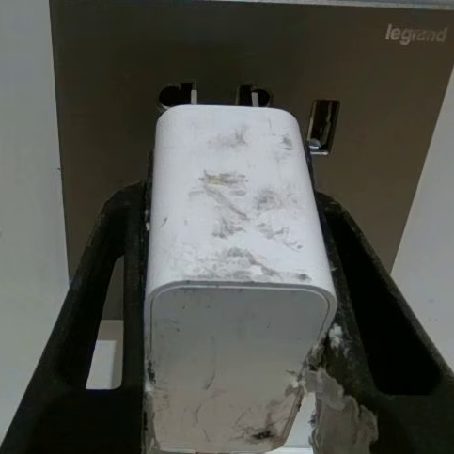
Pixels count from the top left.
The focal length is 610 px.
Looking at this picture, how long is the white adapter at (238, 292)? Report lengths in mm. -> 65
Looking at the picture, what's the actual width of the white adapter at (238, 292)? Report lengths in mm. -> 27
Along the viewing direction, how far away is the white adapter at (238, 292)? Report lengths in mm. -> 89
